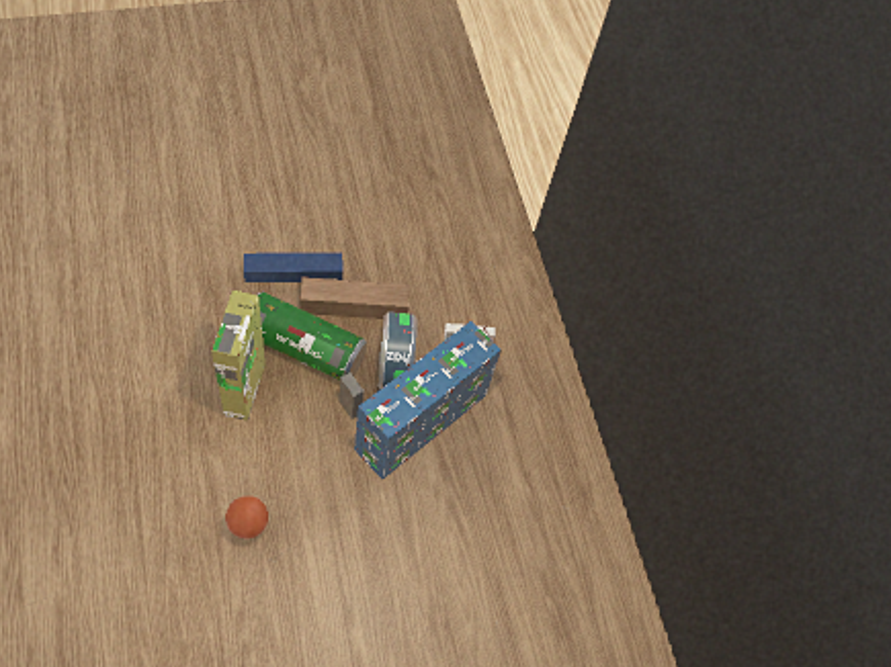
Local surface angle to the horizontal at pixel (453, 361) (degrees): 0
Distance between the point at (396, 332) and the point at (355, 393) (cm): 8
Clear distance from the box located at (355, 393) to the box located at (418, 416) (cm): 3
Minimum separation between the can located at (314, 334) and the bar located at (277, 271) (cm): 4
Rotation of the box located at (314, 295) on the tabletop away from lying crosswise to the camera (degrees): 1
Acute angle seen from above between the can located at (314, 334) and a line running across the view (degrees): 25
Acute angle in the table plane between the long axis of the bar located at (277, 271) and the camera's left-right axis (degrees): 5
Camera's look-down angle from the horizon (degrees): 59
